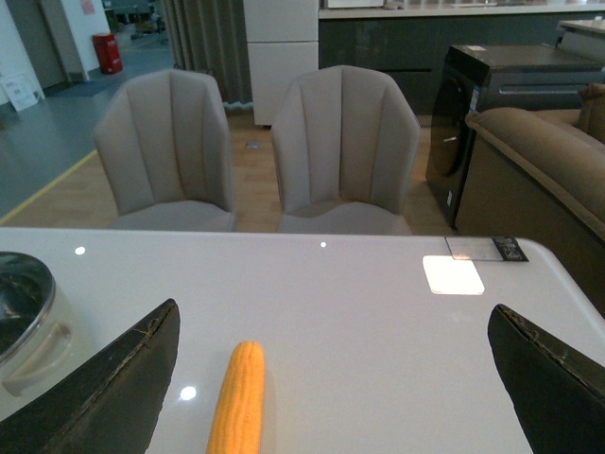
Is the gripper currently to the right of the corn, so that it must move left? Answer yes or no.

Yes.

After going 10 cm forward, am I still short of the corn? Answer yes or no.

Yes.

